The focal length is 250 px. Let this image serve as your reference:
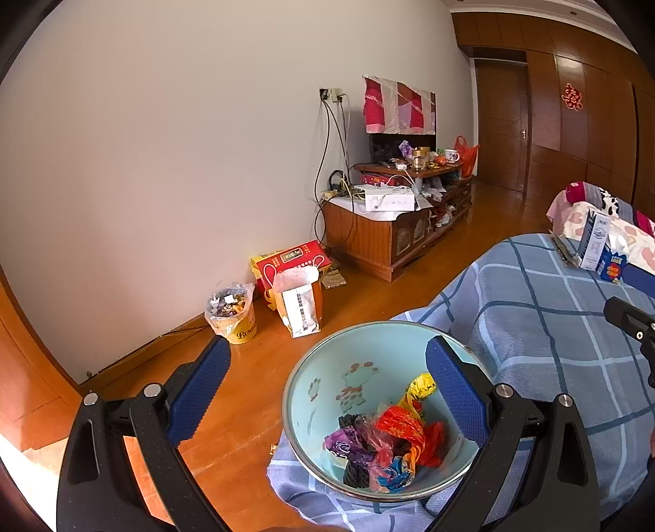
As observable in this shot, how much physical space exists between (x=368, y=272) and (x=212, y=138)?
1107 mm

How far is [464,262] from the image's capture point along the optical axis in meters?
1.512

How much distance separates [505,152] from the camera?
2.876 m

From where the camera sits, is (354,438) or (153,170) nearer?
(354,438)

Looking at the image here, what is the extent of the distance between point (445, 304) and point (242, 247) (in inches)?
40.06

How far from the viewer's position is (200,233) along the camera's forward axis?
41.55 inches

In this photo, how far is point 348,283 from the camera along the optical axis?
141.0cm

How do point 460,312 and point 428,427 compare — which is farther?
point 460,312

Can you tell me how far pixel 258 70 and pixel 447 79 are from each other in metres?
2.475

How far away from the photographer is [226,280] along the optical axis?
122.8 centimetres

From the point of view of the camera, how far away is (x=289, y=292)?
0.991m

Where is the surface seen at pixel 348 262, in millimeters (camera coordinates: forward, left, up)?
(1556, -124, 42)

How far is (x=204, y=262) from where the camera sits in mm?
1110

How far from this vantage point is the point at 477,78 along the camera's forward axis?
8.572ft

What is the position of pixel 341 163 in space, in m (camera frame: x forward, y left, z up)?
(1.482, -0.083, 0.663)

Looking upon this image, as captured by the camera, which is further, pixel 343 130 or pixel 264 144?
pixel 343 130

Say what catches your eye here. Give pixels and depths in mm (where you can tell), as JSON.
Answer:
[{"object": "cluttered TV cabinet", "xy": [401, 221], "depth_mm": 1262}, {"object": "red box", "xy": [293, 262], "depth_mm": 1194}, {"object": "blue checked cloth", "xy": [545, 327]}, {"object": "paper bag", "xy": [299, 303], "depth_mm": 1024}, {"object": "light blue basin", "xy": [328, 368], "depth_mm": 310}]

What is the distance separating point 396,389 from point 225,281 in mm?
1078
